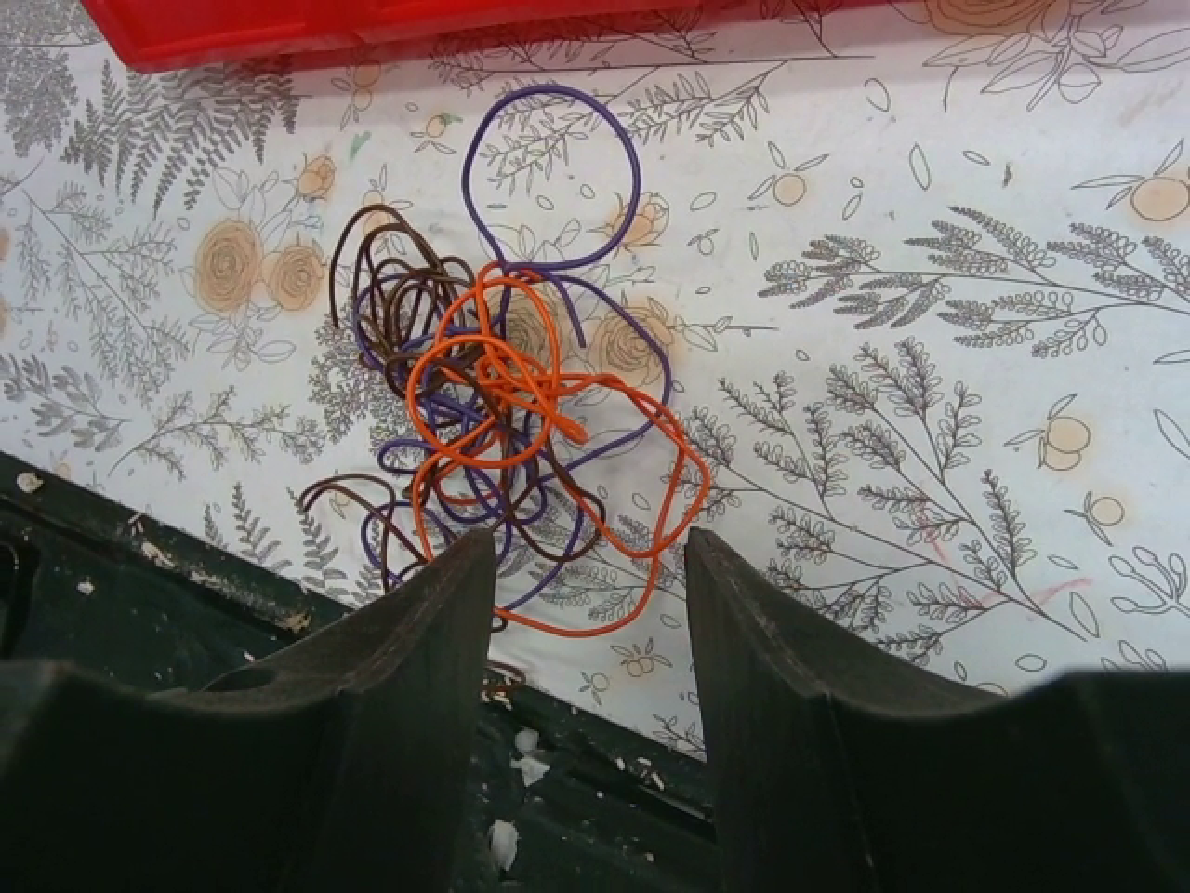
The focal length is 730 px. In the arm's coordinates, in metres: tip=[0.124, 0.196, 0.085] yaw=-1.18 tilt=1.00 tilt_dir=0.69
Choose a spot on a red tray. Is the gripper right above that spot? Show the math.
Red tray: pixel (158, 36)
Where the gripper would land: (698, 534)
Offset right in the picture ~ -0.198 m
Offset up in the picture ~ 0.186 m
Picture right, in the arm's axes = (cos(yaw), sin(yaw)) = (cos(-1.18), sin(-1.18)) = (0.381, -0.925)
Picture up, in the arm's axes = (-sin(yaw), cos(yaw)) = (0.925, 0.381)
Move = offset right * picture right + offset up * picture up = -0.198 * (0.381, -0.925) + 0.186 * (0.925, 0.381) = (0.097, 0.254) m
Target = tip + move = (0.124, 0.196) + (0.097, 0.254) = (0.221, 0.450) m
Distance to move = sqrt(0.097**2 + 0.254**2) = 0.272 m
Lined up (within 0.02 m)? 0.272 >= 0.02, so no
